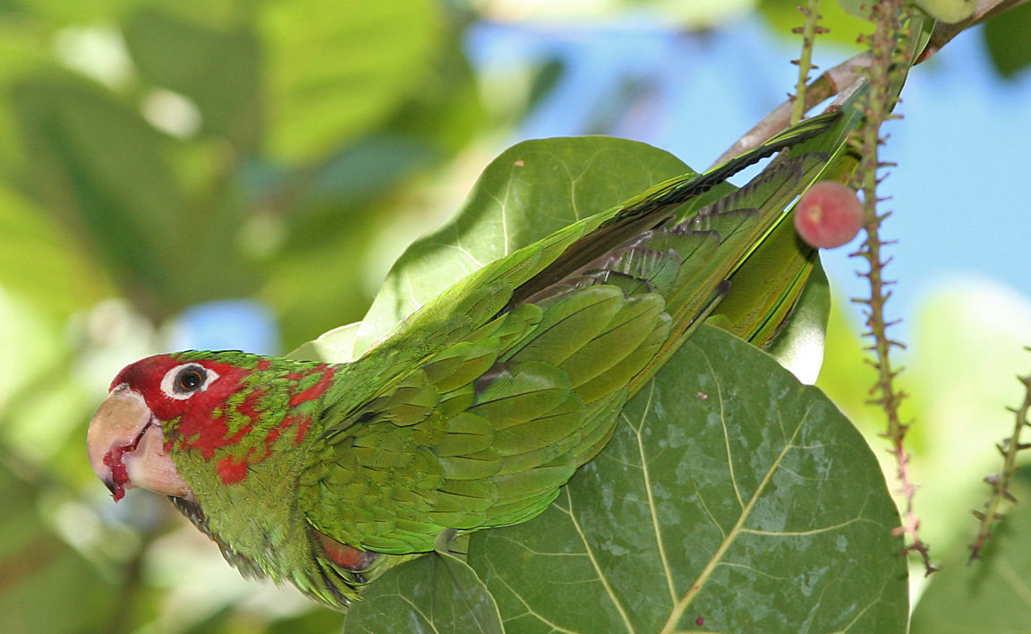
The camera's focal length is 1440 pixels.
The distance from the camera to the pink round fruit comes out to 14.9 in.
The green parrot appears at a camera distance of 18.1 in.
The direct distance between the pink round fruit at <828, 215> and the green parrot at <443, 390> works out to 5.6 in.
